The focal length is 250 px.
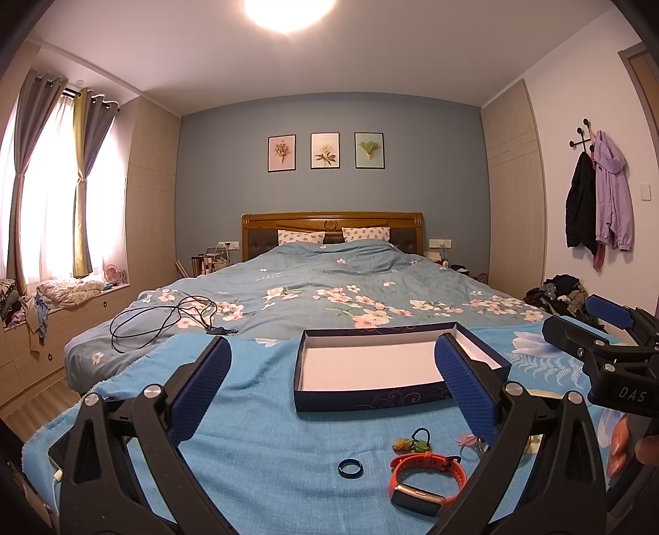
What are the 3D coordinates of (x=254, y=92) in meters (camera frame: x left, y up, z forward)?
(0.833, 1.855, 2.164)

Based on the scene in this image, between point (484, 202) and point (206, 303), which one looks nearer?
point (206, 303)

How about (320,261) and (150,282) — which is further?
(150,282)

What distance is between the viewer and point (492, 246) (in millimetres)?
2395

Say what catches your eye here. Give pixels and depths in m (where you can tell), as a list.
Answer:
- phone (62,447)
- shallow dark blue box (373,397): 0.262 m
- small green hair tie (416,441)
- dark blue ring (350,468)
- orange watch band (426,478)
- blue blanket (255,445): 0.200 m

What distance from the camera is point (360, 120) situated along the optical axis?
233.1cm

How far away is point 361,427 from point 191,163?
10.146 feet

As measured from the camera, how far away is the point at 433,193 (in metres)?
2.41

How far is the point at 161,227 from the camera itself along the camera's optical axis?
2301mm

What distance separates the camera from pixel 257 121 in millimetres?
2369

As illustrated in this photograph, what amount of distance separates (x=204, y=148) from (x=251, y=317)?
254.7 centimetres

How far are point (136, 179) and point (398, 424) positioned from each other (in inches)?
107.61

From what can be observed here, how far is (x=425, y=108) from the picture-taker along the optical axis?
2271 mm

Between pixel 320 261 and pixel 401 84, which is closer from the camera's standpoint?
pixel 320 261

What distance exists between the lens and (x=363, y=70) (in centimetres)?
185.3

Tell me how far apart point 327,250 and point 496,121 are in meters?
2.29

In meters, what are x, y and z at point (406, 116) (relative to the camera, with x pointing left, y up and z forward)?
(-0.795, 1.594, 2.300)

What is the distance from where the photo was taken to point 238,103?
2335mm
